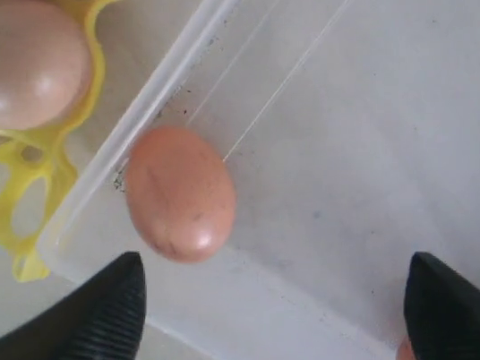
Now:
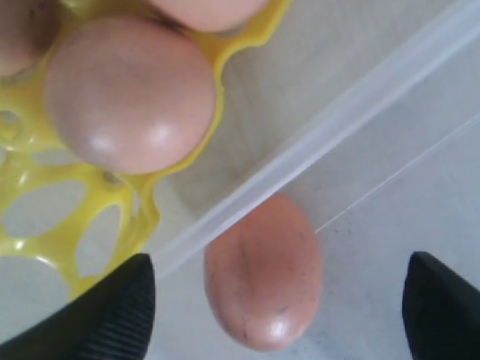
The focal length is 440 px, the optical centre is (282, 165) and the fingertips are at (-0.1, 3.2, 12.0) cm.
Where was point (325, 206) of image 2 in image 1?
[227, 133]
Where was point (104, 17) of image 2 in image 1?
out of view
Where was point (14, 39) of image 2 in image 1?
out of view
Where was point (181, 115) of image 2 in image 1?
[59, 67]
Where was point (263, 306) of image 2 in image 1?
[181, 219]
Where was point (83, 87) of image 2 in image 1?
out of view
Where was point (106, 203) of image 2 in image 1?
[31, 178]
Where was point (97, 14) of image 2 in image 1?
out of view
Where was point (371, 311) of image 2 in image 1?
[288, 220]
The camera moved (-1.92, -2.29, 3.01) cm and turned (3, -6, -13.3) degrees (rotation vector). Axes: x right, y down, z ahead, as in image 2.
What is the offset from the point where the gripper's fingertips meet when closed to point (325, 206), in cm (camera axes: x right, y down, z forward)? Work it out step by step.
Match in image 1: (227, 133)
Lens distortion: small
Corrected for the turn = (227, 133) rotated by (-3, 6, 13.3) degrees = (279, 150)
Disparity in y = 150 − 206 = -56 px
Pixels from centre = 150 − 165 = -15 px
Depth = (focal length × move down − pixels from centre × move ahead) ÷ disparity = (440 × (-2.29) − (-15) × 3.01) ÷ (-56) = (-1007.6 − (-45.15)) ÷ (-56) = -962.45 ÷ (-56) = 17.2 cm
Right of the camera = (x − centre x) × depth ÷ focal length = (325 − 282) × 17.2 ÷ 440 = 1.7 cm
Down from the camera = (y − centre y) × depth ÷ focal length = (206 − 165) × 17.2 ÷ 440 = 1.6 cm
Offset = (right, down, depth) − fingertips = (1.7, 1.6, 17.2) − (-0.1, 3.2, 12.0) = (1.8, -1.6, 5.2) cm
Would closing now pinch that exact spot? no
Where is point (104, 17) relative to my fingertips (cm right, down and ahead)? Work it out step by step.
Match in image 1: out of view, so can't triangulate
Depth by eye ≈ 11.3 cm
Right of the camera = (x − centre x) × depth ÷ focal length = (104 − 282) × 11.3 ÷ 440 = -4.6 cm
Down from the camera = (y − centre y) × depth ÷ focal length = (17 − 165) × 11.3 ÷ 440 = -3.8 cm
Offset = (right, down, depth) − fingertips = (-4.6, -3.8, 11.3) − (-0.1, 3.2, 12.0) = (-4.5, -7.0, -0.7) cm
Would closing now pinch that exact spot? no
